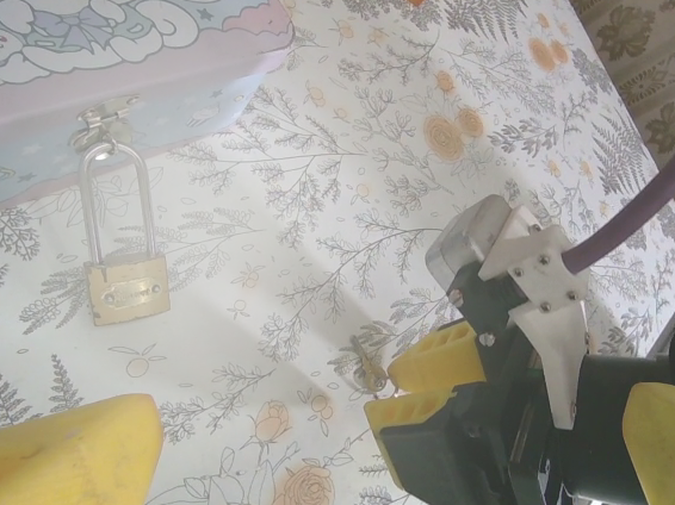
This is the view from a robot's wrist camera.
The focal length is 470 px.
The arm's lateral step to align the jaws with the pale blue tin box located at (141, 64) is 0.086 meters left.
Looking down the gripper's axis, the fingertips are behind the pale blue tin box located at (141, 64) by 0.102 meters.
